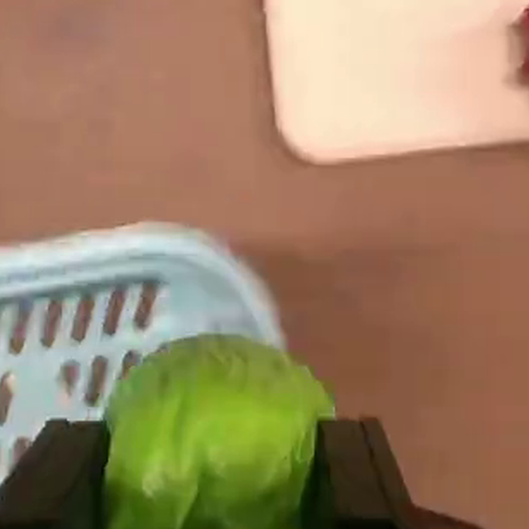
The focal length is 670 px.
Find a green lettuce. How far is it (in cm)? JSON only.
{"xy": [212, 462], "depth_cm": 12.3}
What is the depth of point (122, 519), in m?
0.124
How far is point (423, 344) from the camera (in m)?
0.485
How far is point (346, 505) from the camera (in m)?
0.106
